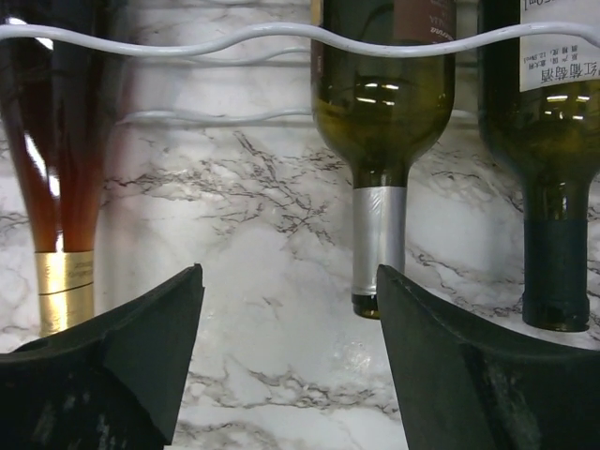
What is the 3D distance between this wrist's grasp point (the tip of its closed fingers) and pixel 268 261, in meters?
0.097

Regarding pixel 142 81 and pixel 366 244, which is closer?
pixel 366 244

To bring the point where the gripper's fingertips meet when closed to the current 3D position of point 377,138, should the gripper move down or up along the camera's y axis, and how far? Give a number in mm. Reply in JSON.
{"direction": "up", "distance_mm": 63}

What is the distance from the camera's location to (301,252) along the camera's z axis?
9.60 inches

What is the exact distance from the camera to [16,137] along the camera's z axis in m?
0.196

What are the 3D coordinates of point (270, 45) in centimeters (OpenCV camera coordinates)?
(-2.2, -12.2, 24.4)

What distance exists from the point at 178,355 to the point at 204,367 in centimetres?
13.6

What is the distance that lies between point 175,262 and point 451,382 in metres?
0.206

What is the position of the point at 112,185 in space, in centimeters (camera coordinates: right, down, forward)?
(-13.0, -2.9, 25.1)

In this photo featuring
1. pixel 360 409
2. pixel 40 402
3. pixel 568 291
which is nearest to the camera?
pixel 40 402

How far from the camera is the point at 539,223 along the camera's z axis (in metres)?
0.189

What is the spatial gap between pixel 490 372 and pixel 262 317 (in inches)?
7.69

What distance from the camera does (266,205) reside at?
0.245 meters

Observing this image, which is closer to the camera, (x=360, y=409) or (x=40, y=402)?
(x=40, y=402)

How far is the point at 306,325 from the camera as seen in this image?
24.4cm

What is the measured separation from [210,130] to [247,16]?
8.1cm

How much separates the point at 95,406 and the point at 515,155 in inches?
8.08

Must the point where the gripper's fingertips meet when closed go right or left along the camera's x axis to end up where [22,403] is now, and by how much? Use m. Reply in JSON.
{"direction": "left", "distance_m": 0.038}

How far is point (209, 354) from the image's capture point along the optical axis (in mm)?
247

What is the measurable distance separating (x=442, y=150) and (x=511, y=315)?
116mm

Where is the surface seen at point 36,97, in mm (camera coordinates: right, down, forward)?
(-138, -68, 188)

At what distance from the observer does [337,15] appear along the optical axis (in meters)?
0.171

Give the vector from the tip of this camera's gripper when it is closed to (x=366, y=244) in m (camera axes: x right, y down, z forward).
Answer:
(0.038, -0.011, 0.041)

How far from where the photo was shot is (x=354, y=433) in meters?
0.242

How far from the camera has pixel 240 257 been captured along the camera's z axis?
246 mm

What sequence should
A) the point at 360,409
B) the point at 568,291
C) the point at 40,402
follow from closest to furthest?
1. the point at 40,402
2. the point at 568,291
3. the point at 360,409

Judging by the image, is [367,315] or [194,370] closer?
[367,315]
